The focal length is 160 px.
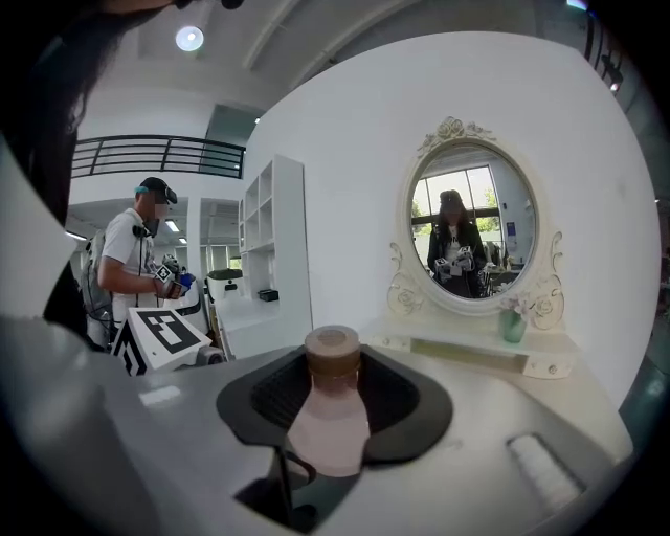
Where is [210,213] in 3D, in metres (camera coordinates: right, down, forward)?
(-2.807, -1.195, 2.922)

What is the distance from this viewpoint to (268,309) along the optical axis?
1135 mm

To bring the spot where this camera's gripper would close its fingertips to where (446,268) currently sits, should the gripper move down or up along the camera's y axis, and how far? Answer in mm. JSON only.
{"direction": "up", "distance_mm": 44}

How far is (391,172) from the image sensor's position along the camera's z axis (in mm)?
596

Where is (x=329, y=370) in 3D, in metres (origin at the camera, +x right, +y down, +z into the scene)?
(-0.004, 0.060, 0.082)

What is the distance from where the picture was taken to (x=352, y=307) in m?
0.838

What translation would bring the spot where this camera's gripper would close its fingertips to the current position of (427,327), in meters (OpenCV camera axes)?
(0.348, 0.174, 0.407)

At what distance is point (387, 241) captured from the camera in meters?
0.649

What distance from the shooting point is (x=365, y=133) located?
655 mm

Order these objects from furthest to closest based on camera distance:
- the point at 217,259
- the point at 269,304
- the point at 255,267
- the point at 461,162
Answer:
the point at 217,259, the point at 255,267, the point at 269,304, the point at 461,162

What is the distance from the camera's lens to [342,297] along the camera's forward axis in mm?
887

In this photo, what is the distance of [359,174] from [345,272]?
0.518m

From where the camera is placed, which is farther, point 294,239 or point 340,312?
point 294,239

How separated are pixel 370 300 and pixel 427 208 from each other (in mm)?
477

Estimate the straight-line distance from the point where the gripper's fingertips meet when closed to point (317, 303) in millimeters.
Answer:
1000

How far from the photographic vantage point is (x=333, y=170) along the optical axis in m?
0.858

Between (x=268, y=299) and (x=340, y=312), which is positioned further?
(x=268, y=299)

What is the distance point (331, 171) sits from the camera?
0.870m

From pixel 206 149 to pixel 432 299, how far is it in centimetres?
416.9

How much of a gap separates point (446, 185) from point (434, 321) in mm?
504

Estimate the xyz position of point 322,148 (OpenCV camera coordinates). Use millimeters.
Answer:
(-83, -787, 908)

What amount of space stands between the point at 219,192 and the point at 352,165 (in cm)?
274.5

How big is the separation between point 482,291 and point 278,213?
1113 mm

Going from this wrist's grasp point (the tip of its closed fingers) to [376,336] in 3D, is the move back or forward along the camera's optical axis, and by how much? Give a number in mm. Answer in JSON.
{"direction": "forward", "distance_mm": 457}

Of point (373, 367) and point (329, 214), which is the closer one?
point (373, 367)

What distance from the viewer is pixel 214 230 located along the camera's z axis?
3889 mm

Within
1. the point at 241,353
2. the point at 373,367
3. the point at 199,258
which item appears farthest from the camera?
the point at 199,258
